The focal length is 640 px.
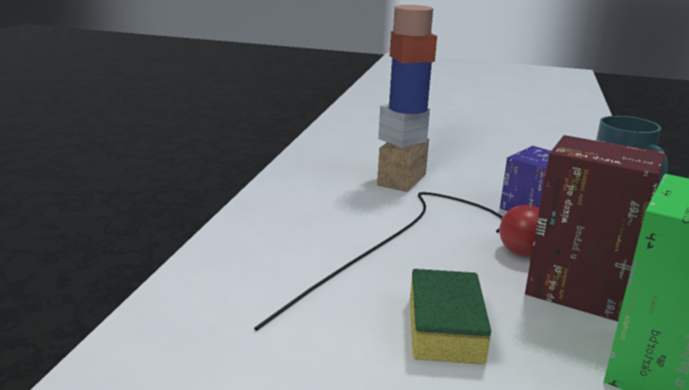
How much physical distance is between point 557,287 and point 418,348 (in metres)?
0.178

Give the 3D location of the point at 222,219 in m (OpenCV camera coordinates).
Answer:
(-0.152, 0.031, 0.797)

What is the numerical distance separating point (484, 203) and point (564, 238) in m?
0.251

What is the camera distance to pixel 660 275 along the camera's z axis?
1.594 feet

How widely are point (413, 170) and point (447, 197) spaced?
0.061m

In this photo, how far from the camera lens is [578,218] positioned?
1.993 ft

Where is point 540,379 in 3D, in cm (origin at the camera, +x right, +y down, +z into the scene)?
(16.6, 15.6, 54.2)

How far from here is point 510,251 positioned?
2.405ft

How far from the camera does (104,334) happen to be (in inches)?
22.65

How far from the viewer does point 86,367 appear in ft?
1.750

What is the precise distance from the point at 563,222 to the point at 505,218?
0.380 feet

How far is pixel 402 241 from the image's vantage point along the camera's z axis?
0.761 meters

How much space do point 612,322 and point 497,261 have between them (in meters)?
0.143

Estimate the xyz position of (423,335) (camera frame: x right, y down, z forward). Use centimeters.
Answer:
(6.8, 12.0, 54.7)

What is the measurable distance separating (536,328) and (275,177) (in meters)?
0.453

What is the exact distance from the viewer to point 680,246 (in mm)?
471

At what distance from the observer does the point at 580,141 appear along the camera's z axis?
632 mm

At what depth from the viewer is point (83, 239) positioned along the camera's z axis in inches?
86.22
